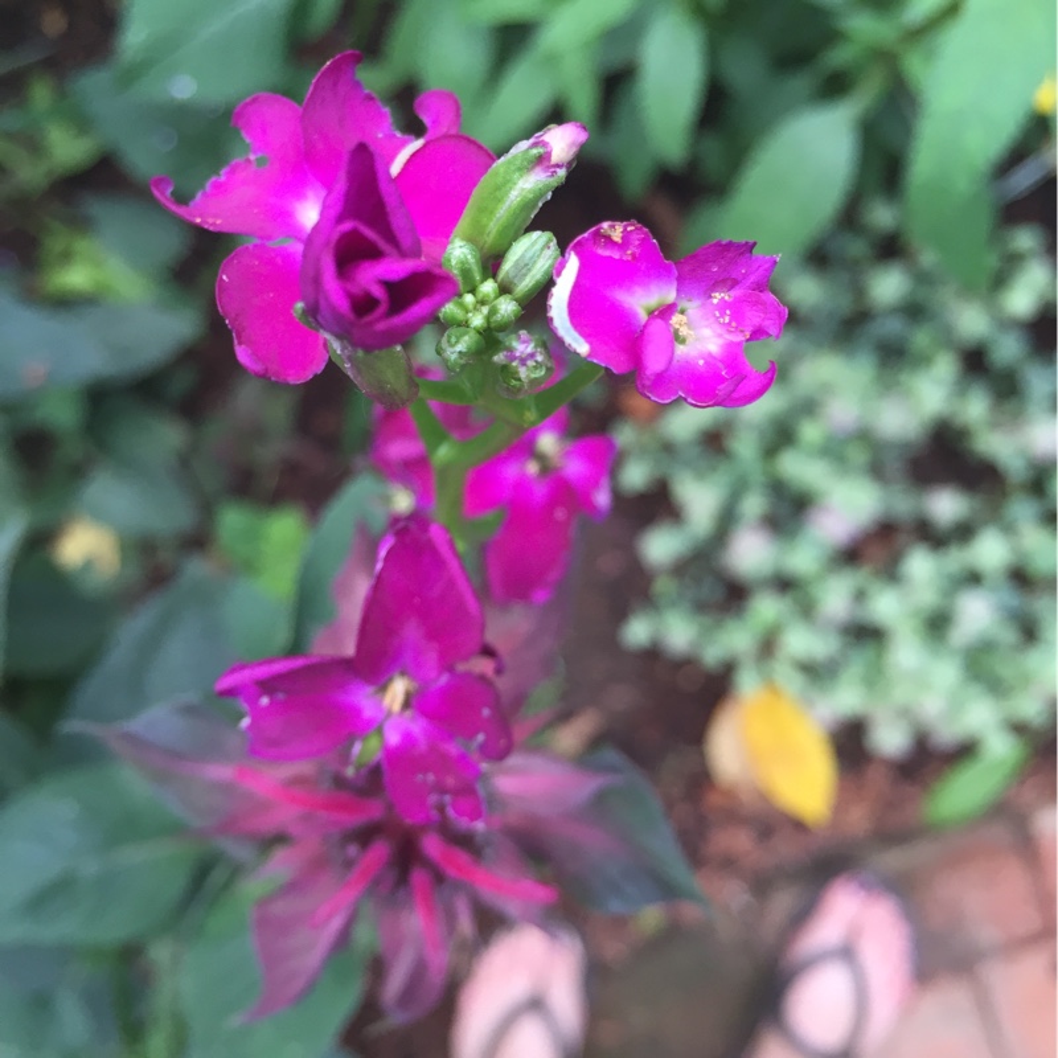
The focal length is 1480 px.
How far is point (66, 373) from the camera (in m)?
0.345
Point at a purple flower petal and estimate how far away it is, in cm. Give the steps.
Position in the image: (370, 261)
Edges: (349, 152), (384, 348)
Size in pixels = sqrt((384 - 349)^2 + (348 - 152)^2) = 199 px
Real size ≈ 2.2 cm
Distance = focal length * real size / size in pixels = 1480 * 2.2 / 199 = 16.4 cm
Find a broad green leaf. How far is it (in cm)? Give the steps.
Position in the image: (333, 552)
Edges: (295, 646), (368, 475)
Size in pixels = sqrt((368 - 295)^2 + (646 - 475)^2) = 186 px
Real size ≈ 3.5 cm
Distance = focal length * real size / size in pixels = 1480 * 3.5 / 186 = 27.8 cm
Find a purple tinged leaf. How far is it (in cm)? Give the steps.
Position in the image: (609, 843)
Edges: (511, 806), (701, 895)
Size in pixels = sqrt((701 - 511)^2 + (895 - 806)^2) = 210 px
Real size ≈ 3.6 cm
Distance = focal length * real size / size in pixels = 1480 * 3.6 / 210 = 25.4 cm
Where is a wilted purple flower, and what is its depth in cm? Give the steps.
Position in the image: (332, 856)
Edges: (106, 729), (538, 915)
Size in pixels = sqrt((538 - 106)^2 + (915 - 729)^2) = 470 px
Real size ≈ 7.6 cm
Distance = focal length * real size / size in pixels = 1480 * 7.6 / 470 = 23.9 cm
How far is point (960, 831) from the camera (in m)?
0.422
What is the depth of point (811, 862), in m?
0.424
